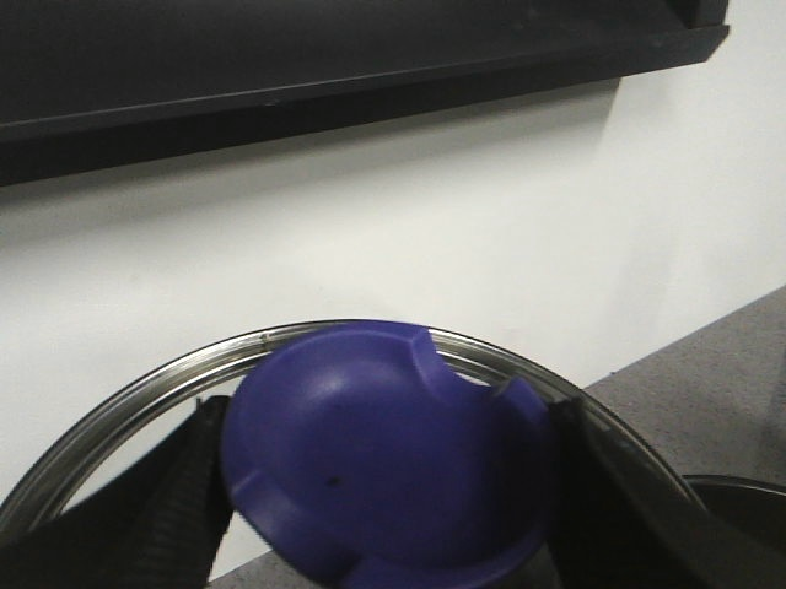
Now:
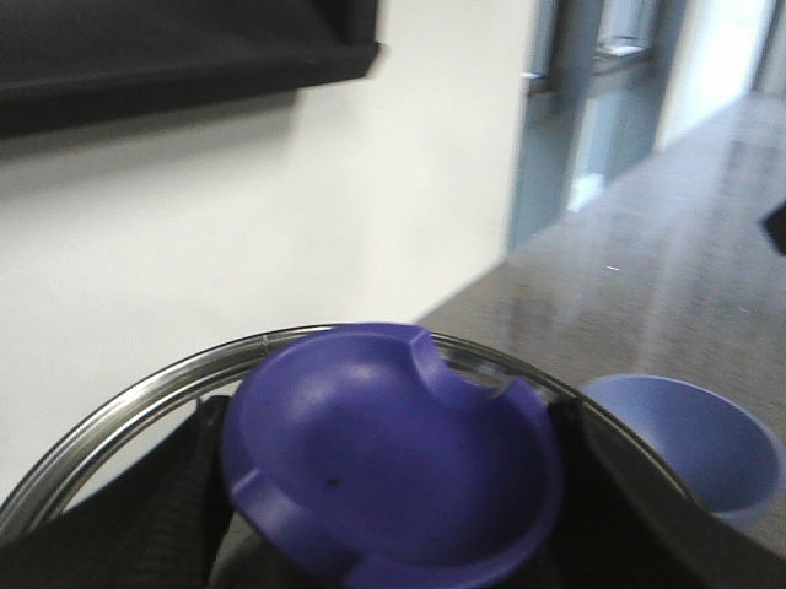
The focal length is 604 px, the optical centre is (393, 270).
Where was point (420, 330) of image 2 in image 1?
moved
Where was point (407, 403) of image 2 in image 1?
moved
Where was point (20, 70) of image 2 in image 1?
[426, 54]
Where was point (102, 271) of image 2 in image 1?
[432, 238]
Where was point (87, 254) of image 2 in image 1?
[424, 221]
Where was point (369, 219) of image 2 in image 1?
[663, 213]
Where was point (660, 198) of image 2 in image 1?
out of view
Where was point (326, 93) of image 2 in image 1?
[644, 81]
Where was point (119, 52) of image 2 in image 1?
[496, 38]
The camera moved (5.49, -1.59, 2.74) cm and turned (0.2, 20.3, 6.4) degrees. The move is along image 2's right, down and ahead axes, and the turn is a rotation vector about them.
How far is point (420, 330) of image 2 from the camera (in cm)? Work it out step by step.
Match in image 1: it moved, so can't triangulate
Depth by eye ≈ 13.5 cm
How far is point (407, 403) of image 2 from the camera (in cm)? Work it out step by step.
Match in image 1: it moved, so can't triangulate
Depth by eye ≈ 12.5 cm
